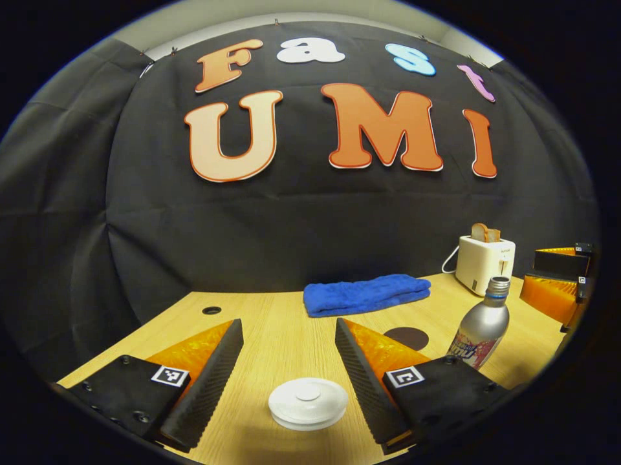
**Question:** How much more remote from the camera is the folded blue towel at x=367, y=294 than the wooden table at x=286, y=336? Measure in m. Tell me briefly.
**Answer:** Depth difference is 0.122 metres.

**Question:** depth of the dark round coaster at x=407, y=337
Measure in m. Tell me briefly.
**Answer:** That's 0.316 metres.

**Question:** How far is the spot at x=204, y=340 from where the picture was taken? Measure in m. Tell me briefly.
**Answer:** Depth: 0.101 metres.

